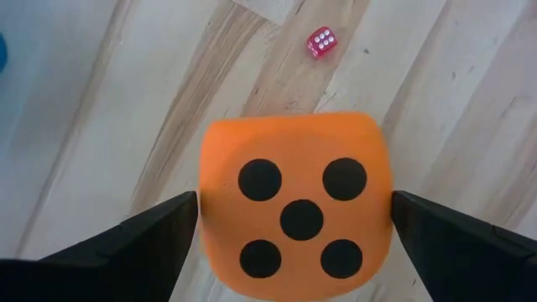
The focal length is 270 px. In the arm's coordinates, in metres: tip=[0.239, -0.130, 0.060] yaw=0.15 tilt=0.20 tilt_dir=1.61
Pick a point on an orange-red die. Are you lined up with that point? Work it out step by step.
Orange-red die: pixel (295, 169)
Where the gripper would land: (296, 200)
Gap right in the picture ≈ 0.000 m
Gap up in the picture ≈ 0.014 m
Picture right, in the arm's axes = (cos(yaw), sin(yaw)) = (cos(0.15), sin(0.15)) = (0.989, 0.149)
Picture up, in the arm's axes = (-sin(yaw), cos(yaw)) = (-0.149, 0.989)
Move = gap right * picture right + gap up * picture up = 0.000 * (0.989, 0.149) + 0.014 * (-0.149, 0.989) = (-0.002, 0.014) m
Target = tip + move = (0.239, -0.130) + (-0.002, 0.014) = (0.237, -0.116) m
Distance to move = sqrt((-0.002)^2 + 0.014^2) = 0.014 m
Lined up (within 0.02 m)? 0.014 < 0.02, so yes
